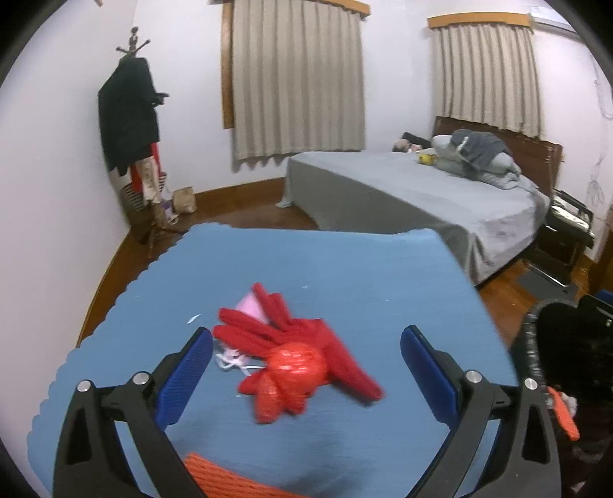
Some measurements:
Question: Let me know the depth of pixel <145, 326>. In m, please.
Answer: 0.264 m

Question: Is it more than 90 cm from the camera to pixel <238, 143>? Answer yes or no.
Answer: yes

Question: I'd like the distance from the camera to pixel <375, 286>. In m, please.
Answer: 0.332 m

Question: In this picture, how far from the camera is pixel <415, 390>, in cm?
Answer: 19.0 cm

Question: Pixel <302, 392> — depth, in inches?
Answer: 7.0 in

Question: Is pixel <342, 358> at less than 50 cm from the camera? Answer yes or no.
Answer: yes

